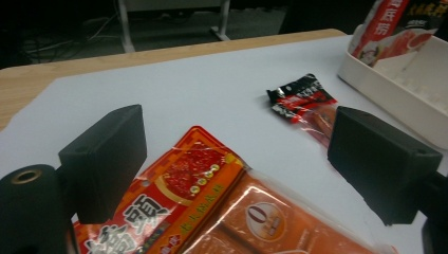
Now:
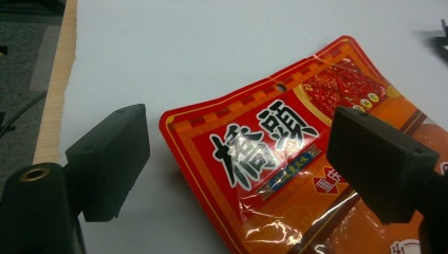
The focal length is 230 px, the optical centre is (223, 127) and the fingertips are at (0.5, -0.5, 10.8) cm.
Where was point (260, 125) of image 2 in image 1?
[125, 220]
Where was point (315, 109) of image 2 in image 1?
[169, 192]
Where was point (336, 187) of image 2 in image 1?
[171, 250]
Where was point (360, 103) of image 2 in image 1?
[204, 175]
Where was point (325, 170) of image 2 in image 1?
[169, 239]
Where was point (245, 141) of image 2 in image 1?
[113, 235]
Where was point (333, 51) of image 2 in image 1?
[187, 139]
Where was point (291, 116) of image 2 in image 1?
[149, 205]
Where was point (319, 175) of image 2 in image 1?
[164, 243]
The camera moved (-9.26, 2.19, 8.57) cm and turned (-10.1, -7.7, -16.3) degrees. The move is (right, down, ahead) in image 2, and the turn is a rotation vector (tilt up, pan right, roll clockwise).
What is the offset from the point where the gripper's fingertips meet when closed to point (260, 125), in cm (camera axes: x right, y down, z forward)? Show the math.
In image 1: (125, 220)
Lens distortion: small
Corrected for the turn = (125, 220) rotated by (10.1, 7.7, 16.3) degrees = (148, 149)
Disparity in x = 148 - 260 = -112 px
Pixels from centre = 148 - 223 = -75 px
Depth = (focal length * move right - pixels from centre * move ahead) / disparity = (230 * (-9.26) - (-75) * 8.57) / (-112) = (-2129.8 - (-642.75)) / (-112) = -1487.05 / (-112) = 13.3 cm
Right of the camera = (x - centre x) * depth / focal length = (260 - 223) * 13.3 / 230 = 2.1 cm
Down from the camera = (y - centre y) * depth / focal length = (125 - 127) * 13.3 / 230 = -0.1 cm
From the fingertips = (right, down, depth) - fingertips = (2.1, -0.1, 13.3) - (0.5, -0.5, 10.8) = (1.6, 0.4, 2.5) cm
Between the fingers? no
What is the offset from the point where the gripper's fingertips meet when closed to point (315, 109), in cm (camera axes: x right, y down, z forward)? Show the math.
In image 1: (169, 192)
Lens distortion: small
Corrected for the turn = (169, 192) rotated by (10.1, 7.7, 16.3) degrees = (192, 137)
Disparity in x = 192 - 315 = -123 px
Pixels from centre = 192 - 223 = -31 px
Depth = (focal length * move right - pixels from centre * move ahead) / disparity = (230 * (-9.26) - (-31) * 8.57) / (-123) = (-2129.8 - (-265.67)) / (-123) = -1864.13 / (-123) = 15.2 cm
Right of the camera = (x - centre x) * depth / focal length = (315 - 223) * 15.2 / 230 = 6.1 cm
Down from the camera = (y - centre y) * depth / focal length = (109 - 127) * 15.2 / 230 = -1.2 cm
From the fingertips = (right, down, depth) - fingertips = (6.1, -1.2, 15.2) - (0.5, -0.5, 10.8) = (5.6, -0.7, 4.4) cm
Between the fingers? no
